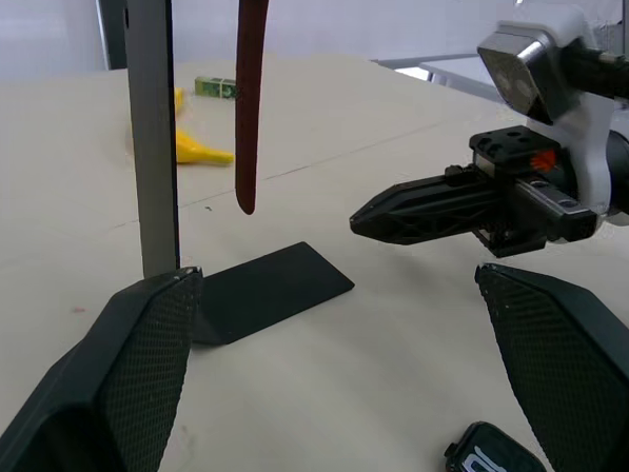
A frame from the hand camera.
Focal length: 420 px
Between the spot at [69, 369] and the spot at [458, 182], the more distant from the lens is the spot at [458, 182].
From the lens, the spot at [142, 378] is about 0.07 m away.
The straight-line distance between the spot at [458, 182] and the spot at [164, 295] is 0.19 m.
Measured from the camera, the spot at [508, 86] is 0.20 m away.
The camera depth at the spot at [602, 445] is 0.06 m.
The spot at [508, 86] and the spot at [515, 371] are 0.16 m apart.
The picture puts the spot at [164, 295] at a depth of 0.08 m.
